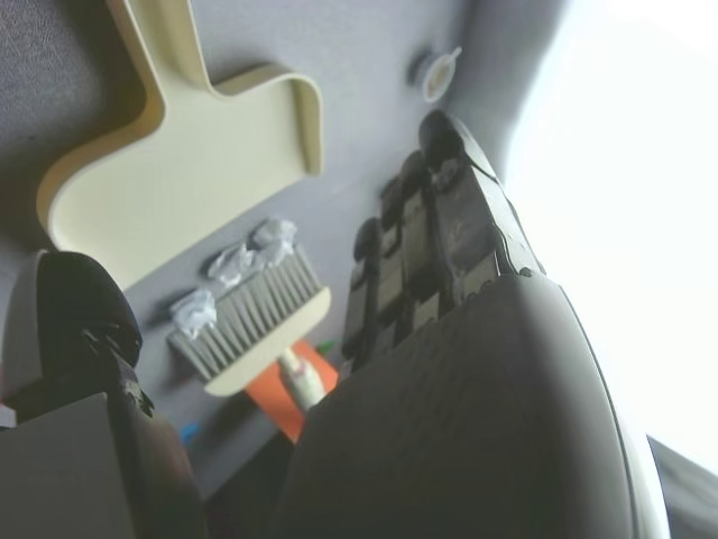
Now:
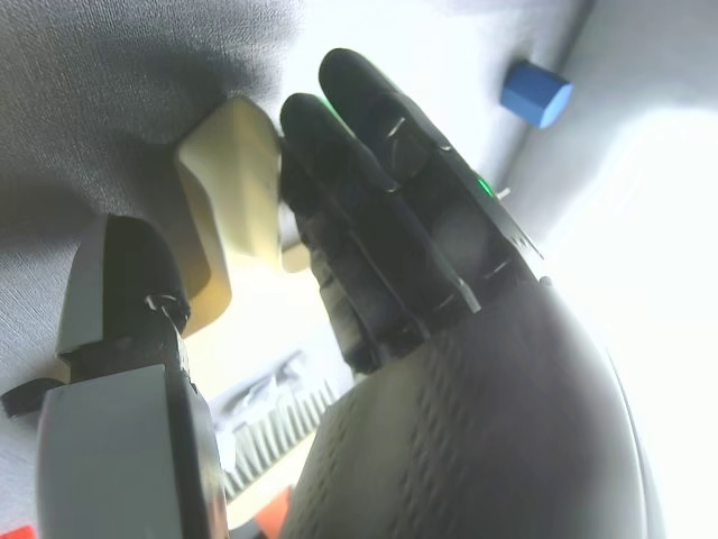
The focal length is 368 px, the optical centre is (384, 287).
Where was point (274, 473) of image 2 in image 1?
[262, 347]
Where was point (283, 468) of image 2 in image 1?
[270, 344]
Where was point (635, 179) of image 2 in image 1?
[588, 26]
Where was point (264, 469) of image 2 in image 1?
[252, 343]
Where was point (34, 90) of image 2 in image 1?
out of view
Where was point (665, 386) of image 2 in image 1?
[632, 254]
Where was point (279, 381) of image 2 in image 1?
[251, 250]
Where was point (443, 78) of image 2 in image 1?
out of view
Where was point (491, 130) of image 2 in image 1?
out of view
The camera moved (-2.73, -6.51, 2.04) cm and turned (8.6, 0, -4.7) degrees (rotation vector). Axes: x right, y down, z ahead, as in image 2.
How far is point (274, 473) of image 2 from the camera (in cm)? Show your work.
In image 1: (262, 347)
Lens distortion: small
Without the rotation = (262, 347) rotated by (-8.6, 0, 4.7) degrees = (251, 395)
Disparity in y = 395 - 473 = -78 px
Pixels from centre = 395 - 287 = 108 px
Depth = (focal length * move down - pixels from centre * move ahead) / disparity = (368 * (-6.51) - 108 * 2.04) / (-78) = (-2395.68 - 220.32) / (-78) = -2616 / (-78) = 33.5 cm
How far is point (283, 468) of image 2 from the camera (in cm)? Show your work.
In image 1: (270, 344)
Lens distortion: small
Without the rotation = (270, 344) rotated by (-8.6, 0, 4.7) degrees = (259, 392)
Disparity in y = 392 - 468 = -76 px
Pixels from centre = 392 - 287 = 105 px
Depth = (focal length * move down - pixels from centre * move ahead) / disparity = (368 * (-6.51) - 105 * 2.04) / (-76) = (-2395.68 - 214.2) / (-76) = -2609.88 / (-76) = 34.3 cm
